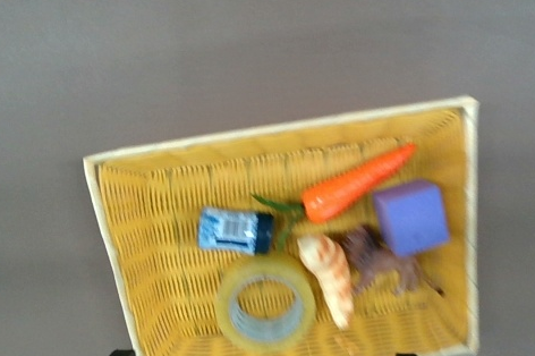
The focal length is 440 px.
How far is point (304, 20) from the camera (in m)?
0.465
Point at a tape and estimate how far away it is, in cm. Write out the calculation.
Location: (258, 335)
Opposite edges: (216, 310), (312, 296)
Size in the image = √((312 - 216)² + (310 - 296)²) = 97 px
True size ≈ 11.1 cm
Distance from the camera = focal length · true size / size in the image = 440 · 11.1 / 97 = 50.4 cm
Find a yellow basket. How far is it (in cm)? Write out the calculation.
Location: (151, 191)
Opposite edges: (116, 281), (476, 225)
Size in the image = √((476 - 116)² + (281 - 225)²) = 364 px
True size ≈ 38.4 cm
Distance from the camera = focal length · true size / size in the image = 440 · 38.4 / 364 = 46.4 cm
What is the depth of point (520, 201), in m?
0.526
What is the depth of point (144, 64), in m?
0.467
